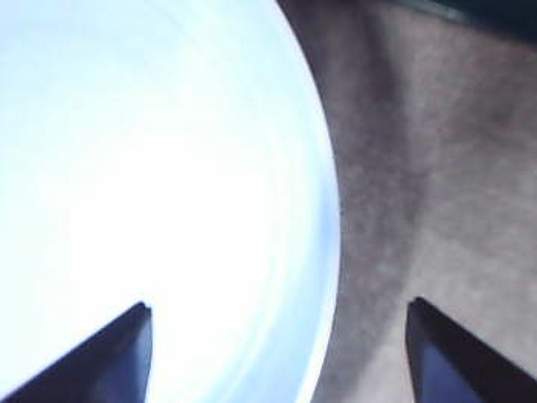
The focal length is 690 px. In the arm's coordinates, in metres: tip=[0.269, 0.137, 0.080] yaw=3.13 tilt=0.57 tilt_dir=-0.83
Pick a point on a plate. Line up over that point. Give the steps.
Plate: at (54, 121)
Going straight down, the gripper lands at: (370, 280)
Error right in the image ≈ -0.098 m
Error up in the image ≈ 0.043 m
Image right, in the arm's axes = (cos(yaw), sin(yaw)) = (cos(3.13), sin(3.13)) = (-1.000, 0.012)
Image up, in the arm's axes = (-sin(yaw), cos(yaw)) = (-0.012, -1.000)
Move = error right × image right + error up × image up = -0.098 × (-1.000, 0.012) + 0.043 × (-0.012, -1.000) = (0.097, -0.044) m
New position = tip + move = (0.269, 0.137) + (0.097, -0.044) = (0.366, 0.093) m
Length of the move = √(0.097² + (-0.044)²) = 0.107 m
Lined up before moving (within 0.02 m)? 0.107 ≥ 0.02, so no
